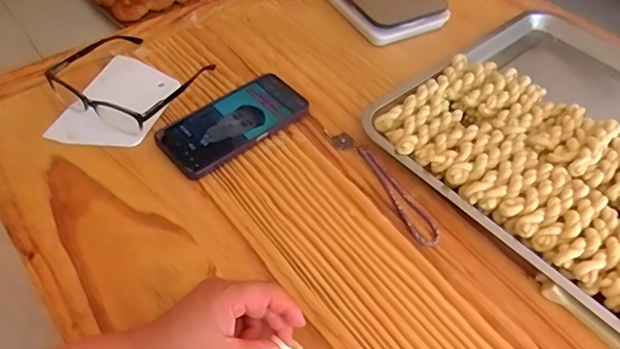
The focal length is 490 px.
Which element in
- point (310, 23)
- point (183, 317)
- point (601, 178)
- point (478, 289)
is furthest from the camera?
point (310, 23)

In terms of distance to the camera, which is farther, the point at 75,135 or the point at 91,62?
the point at 91,62

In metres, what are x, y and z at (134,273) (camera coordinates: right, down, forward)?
(-0.153, 0.086, 0.419)

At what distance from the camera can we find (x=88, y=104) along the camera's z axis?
20.02 inches

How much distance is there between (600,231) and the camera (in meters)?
0.447

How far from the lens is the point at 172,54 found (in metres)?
0.619

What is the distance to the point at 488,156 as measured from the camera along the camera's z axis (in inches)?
19.44

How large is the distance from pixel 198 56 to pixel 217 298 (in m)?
0.371

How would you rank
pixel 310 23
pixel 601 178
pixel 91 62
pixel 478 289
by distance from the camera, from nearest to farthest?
pixel 478 289 < pixel 601 178 < pixel 91 62 < pixel 310 23

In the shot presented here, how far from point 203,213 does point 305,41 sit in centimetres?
29.1

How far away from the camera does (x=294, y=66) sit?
0.596m

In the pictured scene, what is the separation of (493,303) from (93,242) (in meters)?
0.354

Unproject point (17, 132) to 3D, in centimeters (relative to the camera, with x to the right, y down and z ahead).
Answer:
(-31.9, -4.6, 52.1)

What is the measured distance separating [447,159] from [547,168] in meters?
0.097

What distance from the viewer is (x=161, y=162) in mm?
491

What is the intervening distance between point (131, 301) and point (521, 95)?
0.452m

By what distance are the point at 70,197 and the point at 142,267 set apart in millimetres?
107

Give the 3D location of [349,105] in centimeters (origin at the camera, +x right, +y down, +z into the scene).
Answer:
(4.4, -7.8, 55.4)

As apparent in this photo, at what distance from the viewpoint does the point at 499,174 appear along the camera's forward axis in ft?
1.577

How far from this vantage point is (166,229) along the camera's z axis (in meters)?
0.446

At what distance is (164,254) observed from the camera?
0.432 m

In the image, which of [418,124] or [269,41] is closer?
[418,124]

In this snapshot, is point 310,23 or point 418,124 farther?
point 310,23
